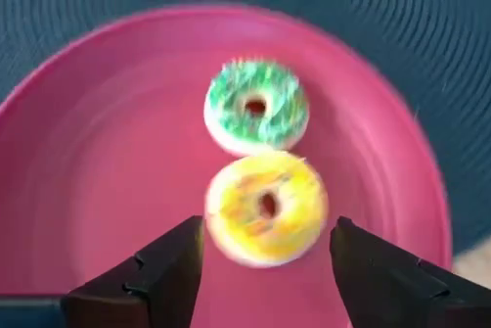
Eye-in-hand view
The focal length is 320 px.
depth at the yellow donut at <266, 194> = 13 cm.
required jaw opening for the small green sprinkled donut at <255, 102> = 5 cm.
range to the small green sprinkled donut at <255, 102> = 14 cm.
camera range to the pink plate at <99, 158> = 14 cm.
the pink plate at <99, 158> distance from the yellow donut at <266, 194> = 8 cm.
